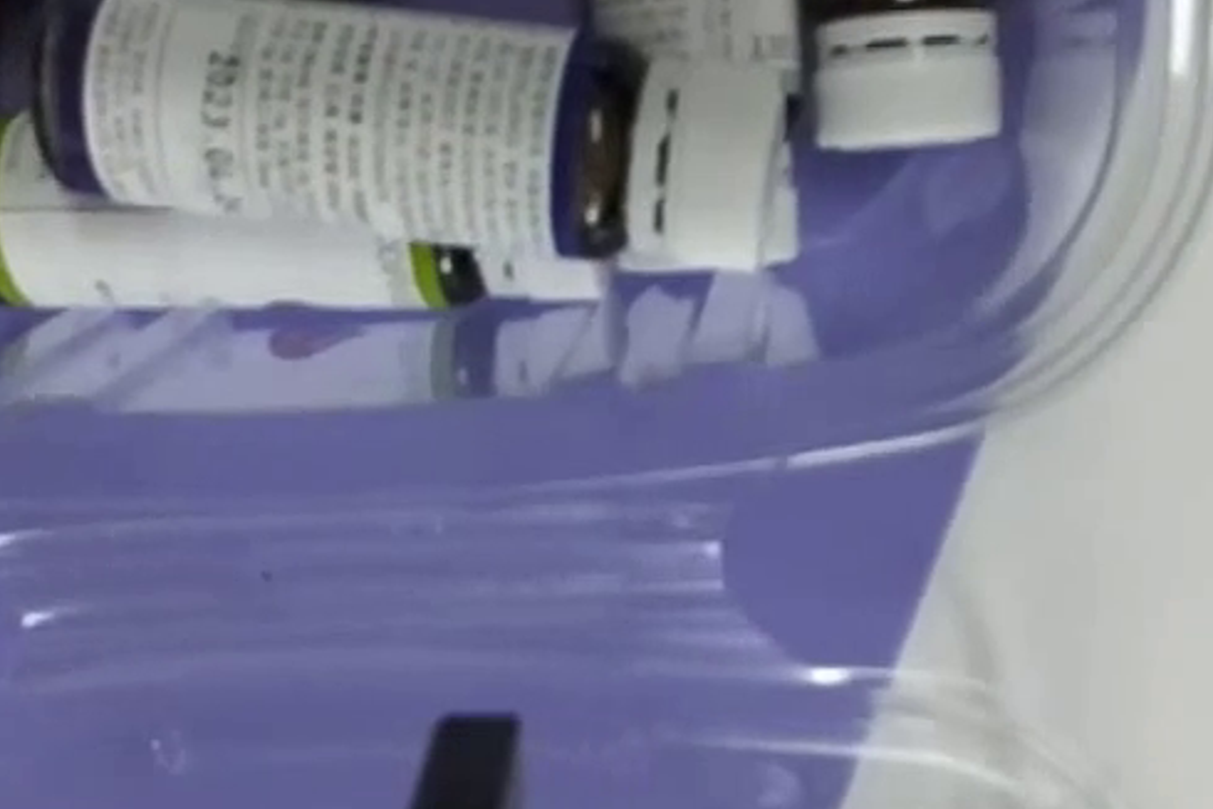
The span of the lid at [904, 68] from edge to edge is 1.5 cm.
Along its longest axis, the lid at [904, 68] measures 2.2 cm.
